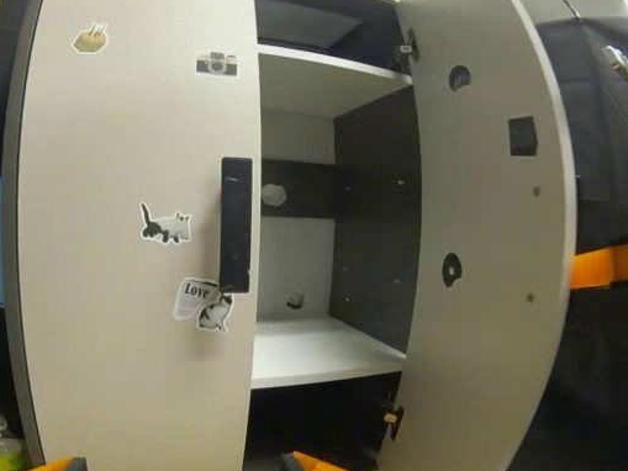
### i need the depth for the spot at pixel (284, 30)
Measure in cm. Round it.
66 cm

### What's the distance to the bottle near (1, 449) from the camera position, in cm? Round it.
38 cm

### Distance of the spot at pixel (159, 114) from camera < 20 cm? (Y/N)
N

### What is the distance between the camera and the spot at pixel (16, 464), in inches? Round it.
15 in

